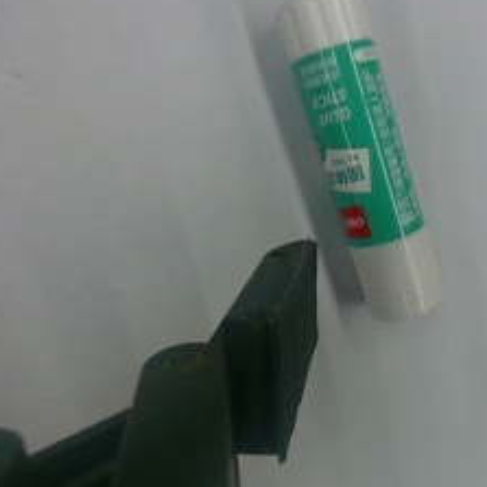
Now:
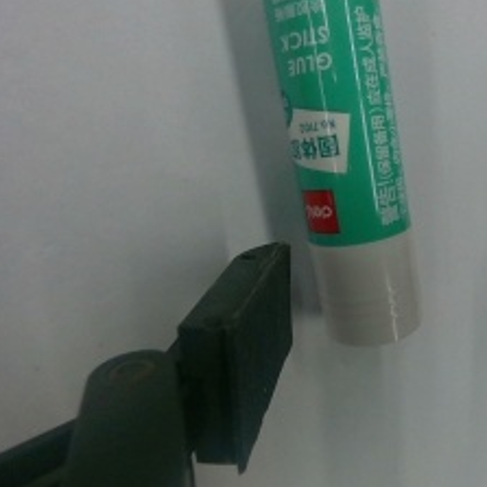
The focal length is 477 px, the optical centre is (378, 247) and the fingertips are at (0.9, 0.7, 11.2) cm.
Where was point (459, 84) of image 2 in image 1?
[449, 105]
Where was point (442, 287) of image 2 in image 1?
[457, 269]
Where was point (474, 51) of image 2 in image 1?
[458, 77]
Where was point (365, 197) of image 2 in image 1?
[387, 208]
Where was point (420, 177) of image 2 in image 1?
[428, 184]
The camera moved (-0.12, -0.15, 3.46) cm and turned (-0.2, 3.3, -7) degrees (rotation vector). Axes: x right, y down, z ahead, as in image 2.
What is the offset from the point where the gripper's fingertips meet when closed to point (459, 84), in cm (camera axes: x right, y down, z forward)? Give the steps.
Same point in image 1: (449, 105)
Lens distortion: small
With the camera's turn undone = (449, 105) rotated by (0.2, -3.3, 7) degrees = (438, 112)
Shift in y = 112 - 84 = 28 px
Pixels from centre = 112 - 247 = -135 px
Depth = (focal length * move down - pixels from centre * move ahead) / shift = (477 * (-0.15) - (-135) * 3.46) / 28 = (-71.55 - (-467.1)) / 28 = 395.55 / 28 = 14.1 cm
Right of the camera = (x - centre x) * depth / focal length = (459 - 378) * 14.1 / 477 = 2.4 cm
Down from the camera = (y - centre y) * depth / focal length = (84 - 247) * 14.1 / 477 = -4.8 cm
Offset = (right, down, depth) - fingertips = (2.4, -4.8, 14.1) - (0.9, 0.7, 11.2) = (1.5, -5.5, 2.9) cm
Between the fingers? no
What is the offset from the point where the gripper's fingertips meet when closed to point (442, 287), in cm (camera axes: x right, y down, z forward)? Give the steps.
Same point in image 1: (457, 269)
Lens distortion: small
With the camera's turn undone = (457, 269) rotated by (0.2, -3.3, 7) degrees = (426, 275)
Shift in x = 426 - 442 = -16 px
Pixels from centre = 426 - 378 = 48 px
Depth = (focal length * move right - pixels from centre * move ahead) / shift = (477 * (-0.12) - 48 * 3.46) / (-16) = (-57.24 - 166.08) / (-16) = -223.32 / (-16) = 14.0 cm
Right of the camera = (x - centre x) * depth / focal length = (442 - 378) * 14.0 / 477 = 1.9 cm
Down from the camera = (y - centre y) * depth / focal length = (287 - 247) * 14.0 / 477 = 1.2 cm
Offset = (right, down, depth) - fingertips = (1.9, 1.2, 14.0) - (0.9, 0.7, 11.2) = (1.0, 0.5, 2.8) cm
Between the fingers? no
